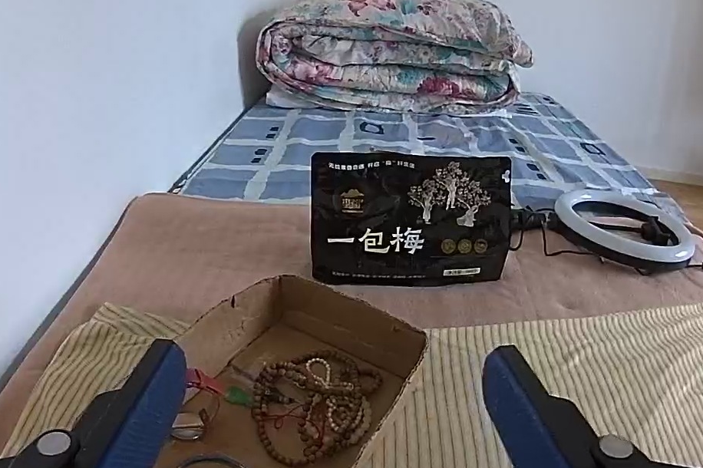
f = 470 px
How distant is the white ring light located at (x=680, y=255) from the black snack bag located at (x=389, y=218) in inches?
17.5 inches.
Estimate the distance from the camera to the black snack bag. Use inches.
21.0 inches.
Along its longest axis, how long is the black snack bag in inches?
9.1 inches.
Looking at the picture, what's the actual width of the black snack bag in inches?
5.9 inches.
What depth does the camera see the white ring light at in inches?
21.6 inches.
